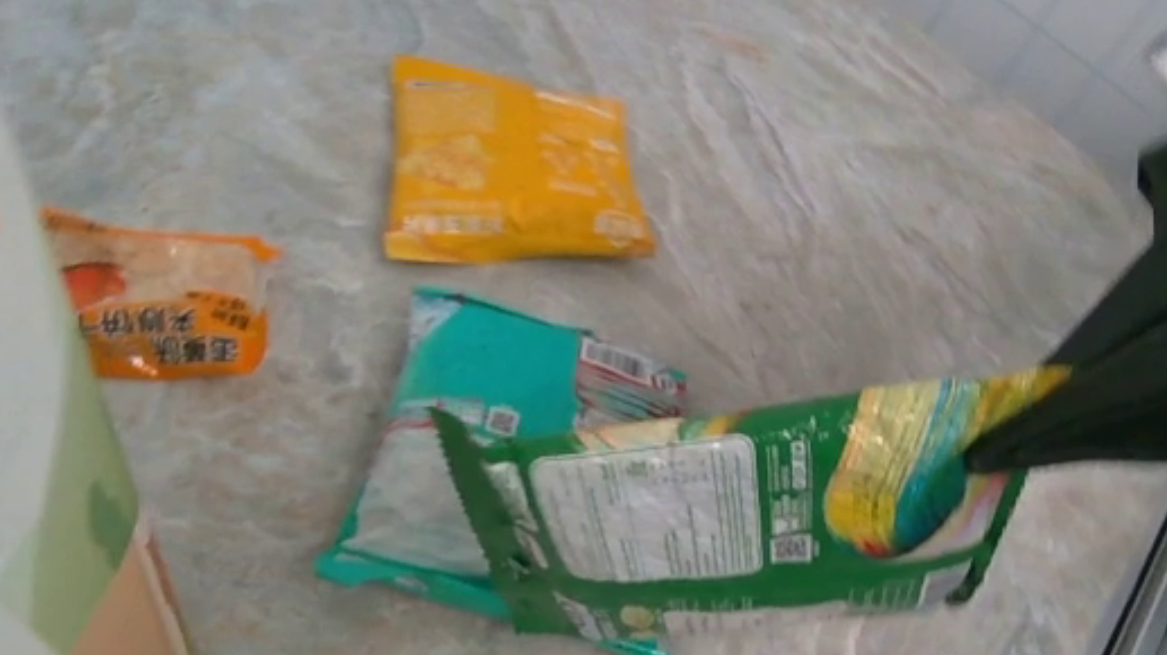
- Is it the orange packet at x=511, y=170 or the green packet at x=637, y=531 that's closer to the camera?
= green packet
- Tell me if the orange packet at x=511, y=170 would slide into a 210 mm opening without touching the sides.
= Yes.
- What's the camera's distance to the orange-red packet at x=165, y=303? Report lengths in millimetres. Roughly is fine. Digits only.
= 359
